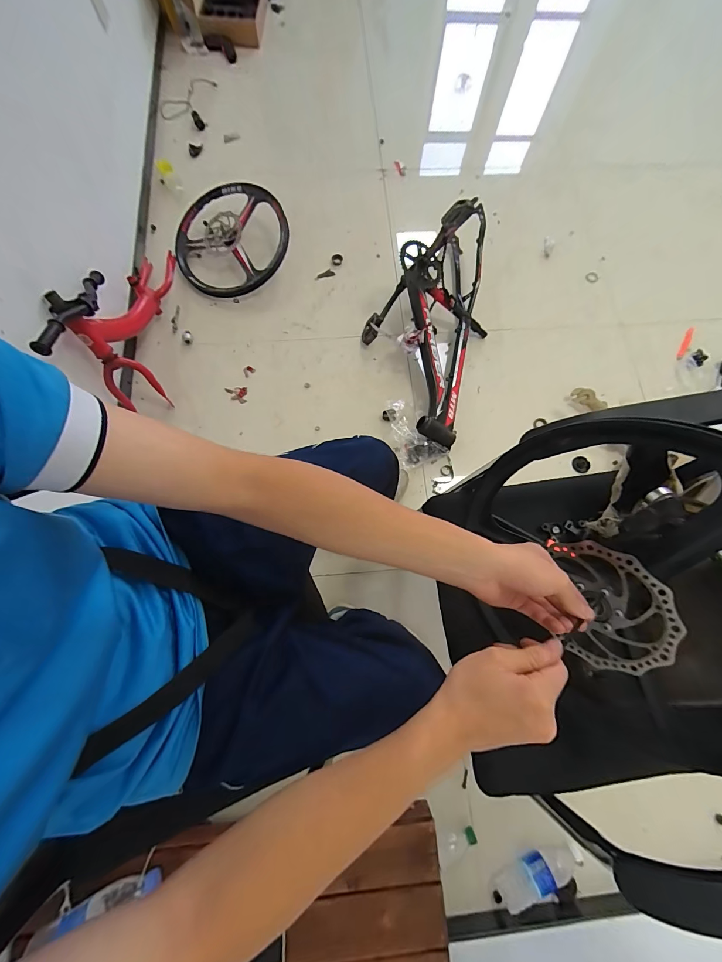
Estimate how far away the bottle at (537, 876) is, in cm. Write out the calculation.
Endpoints: (492, 892), (583, 862)
Actual size: about 22.3 cm
Size in pixels = sqrt((583 - 492)^2 + (892 - 862)^2) = 96 px
Focal length: about 350 px
Depth = focal length * actual size / size in pixels = 350 * 22.3 / 96 = 81.3 cm
